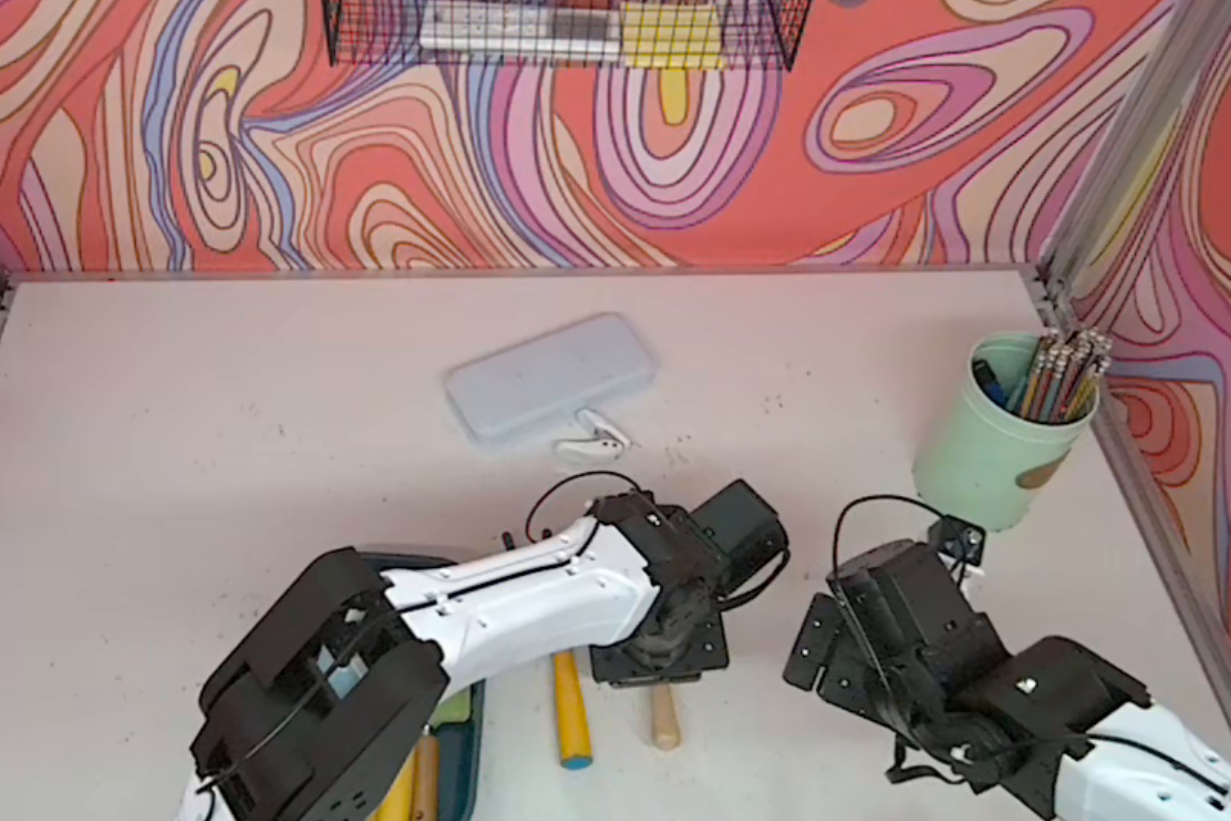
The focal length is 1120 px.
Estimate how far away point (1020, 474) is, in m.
0.95
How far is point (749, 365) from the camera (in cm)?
115.4
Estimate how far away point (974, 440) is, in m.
0.94
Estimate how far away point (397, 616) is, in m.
0.55
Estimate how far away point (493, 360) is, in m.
1.13
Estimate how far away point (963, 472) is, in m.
0.96
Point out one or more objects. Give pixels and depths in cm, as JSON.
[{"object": "blue rake yellow handle", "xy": [576, 751], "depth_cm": 87.7}, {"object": "coloured pencils bunch", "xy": [1060, 382], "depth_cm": 92.5}, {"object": "green pencil cup", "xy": [988, 463], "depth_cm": 94.7}, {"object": "teal storage box", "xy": [457, 766], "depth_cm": 88.0}, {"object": "white pencil case", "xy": [535, 382], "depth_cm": 112.4}]
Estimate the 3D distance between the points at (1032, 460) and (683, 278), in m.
0.44
